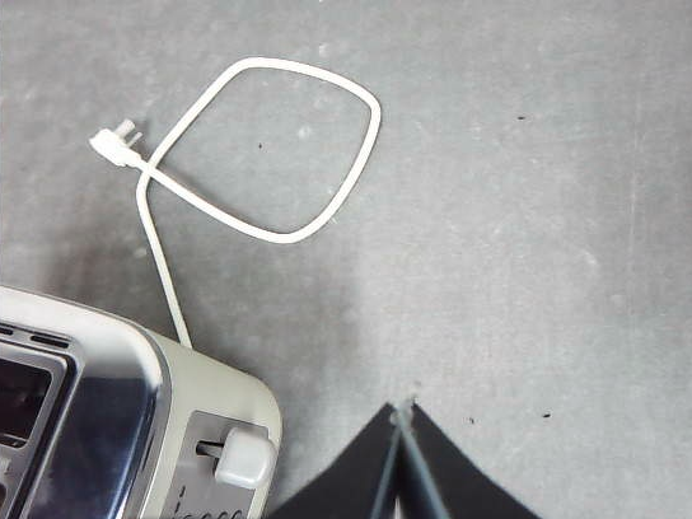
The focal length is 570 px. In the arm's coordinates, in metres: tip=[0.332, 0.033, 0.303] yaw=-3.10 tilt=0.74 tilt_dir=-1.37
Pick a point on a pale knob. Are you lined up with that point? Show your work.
Pale knob: at (243, 458)
Where the gripper would land if it went straight down: (466, 484)
Gap right in the image ≈ -0.100 m
Gap up in the image ≈ 0.004 m
Image right, in the arm's axes = (cos(yaw), sin(yaw)) = (cos(-3.10), sin(-3.10)) = (-0.999, -0.042)
Image up, in the arm's axes = (-sin(yaw), cos(yaw)) = (0.042, -0.999)
Move = gap right × image right + gap up × image up = -0.100 × (-0.999, -0.042) + 0.004 × (0.042, -0.999) = (0.100, 0.000) m
Goal = tip + move = (0.332, 0.033) + (0.100, 0.000) = (0.432, 0.033) m
Length of the move = √(0.100² + 0.000²) = 0.100 m
Lined up (within 0.02 m)? 0.100 ≥ 0.02, so no
